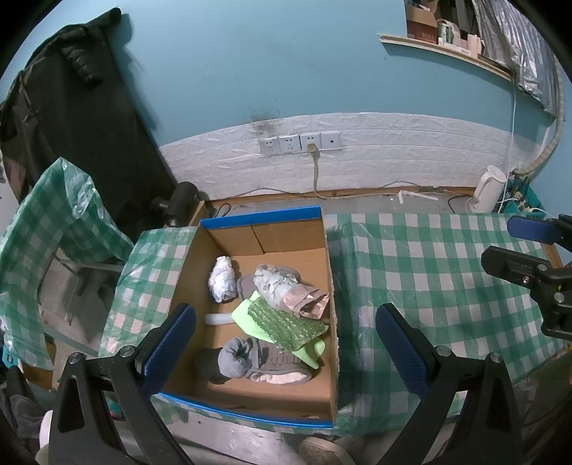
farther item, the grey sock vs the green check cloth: The green check cloth
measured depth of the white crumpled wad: 374 mm
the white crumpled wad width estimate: 49 mm
